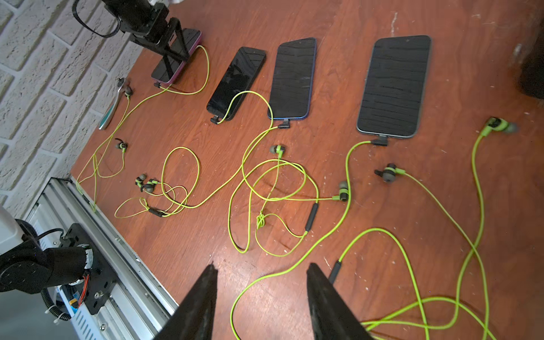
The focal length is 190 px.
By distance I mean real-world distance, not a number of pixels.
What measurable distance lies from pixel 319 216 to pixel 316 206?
0.012 meters

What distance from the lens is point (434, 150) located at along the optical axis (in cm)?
22.9

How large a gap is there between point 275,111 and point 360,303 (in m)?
0.267

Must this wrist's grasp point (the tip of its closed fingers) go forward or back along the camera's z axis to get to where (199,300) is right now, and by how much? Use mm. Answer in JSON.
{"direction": "back", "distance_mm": 24}

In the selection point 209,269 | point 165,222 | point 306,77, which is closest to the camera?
point 209,269

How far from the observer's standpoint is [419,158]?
232 millimetres

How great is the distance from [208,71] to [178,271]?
0.363 metres

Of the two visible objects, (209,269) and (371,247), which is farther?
(371,247)

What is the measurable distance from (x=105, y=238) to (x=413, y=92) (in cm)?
58.2

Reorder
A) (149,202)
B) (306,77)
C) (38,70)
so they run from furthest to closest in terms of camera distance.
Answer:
(38,70) > (149,202) > (306,77)

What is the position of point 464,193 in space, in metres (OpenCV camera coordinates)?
(0.220, 0.028, 0.208)

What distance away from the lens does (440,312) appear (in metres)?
0.190

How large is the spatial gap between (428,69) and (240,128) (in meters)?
0.283

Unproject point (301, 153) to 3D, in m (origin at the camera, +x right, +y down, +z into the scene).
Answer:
(0.059, -0.019, 0.288)

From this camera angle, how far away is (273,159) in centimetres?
29.8

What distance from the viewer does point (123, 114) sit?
0.486 metres

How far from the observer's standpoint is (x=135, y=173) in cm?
40.9

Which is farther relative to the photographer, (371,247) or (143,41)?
(143,41)

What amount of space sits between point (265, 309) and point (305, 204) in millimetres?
136

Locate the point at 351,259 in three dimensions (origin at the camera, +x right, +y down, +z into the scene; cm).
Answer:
(10.6, 10.3, 22.8)

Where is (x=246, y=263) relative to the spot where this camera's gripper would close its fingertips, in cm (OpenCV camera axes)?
(-2.4, 7.8, 17.7)

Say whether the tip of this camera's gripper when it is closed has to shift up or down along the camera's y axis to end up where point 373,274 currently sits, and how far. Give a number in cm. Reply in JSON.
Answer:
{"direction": "down", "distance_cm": 6.3}

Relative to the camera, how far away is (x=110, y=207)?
409mm

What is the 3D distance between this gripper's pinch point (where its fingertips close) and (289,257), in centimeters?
17.4

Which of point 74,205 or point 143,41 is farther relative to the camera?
point 74,205

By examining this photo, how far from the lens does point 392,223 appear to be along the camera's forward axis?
22.4cm

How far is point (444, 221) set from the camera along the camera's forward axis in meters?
0.208
